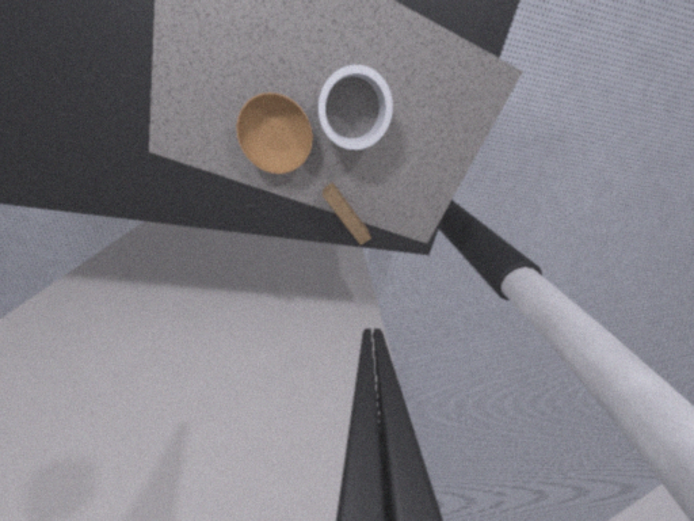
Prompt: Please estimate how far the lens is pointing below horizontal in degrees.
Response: 60°.

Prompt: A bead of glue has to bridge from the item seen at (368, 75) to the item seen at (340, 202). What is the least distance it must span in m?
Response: 0.06m.

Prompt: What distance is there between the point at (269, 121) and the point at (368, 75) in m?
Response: 0.15m.

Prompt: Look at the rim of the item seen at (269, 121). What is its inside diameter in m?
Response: 0.10m.

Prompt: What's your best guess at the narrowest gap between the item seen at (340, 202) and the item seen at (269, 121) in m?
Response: 0.05m.

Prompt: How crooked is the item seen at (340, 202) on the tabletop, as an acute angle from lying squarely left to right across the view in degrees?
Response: 55°.

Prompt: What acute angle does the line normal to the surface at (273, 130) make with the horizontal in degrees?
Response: 90°.

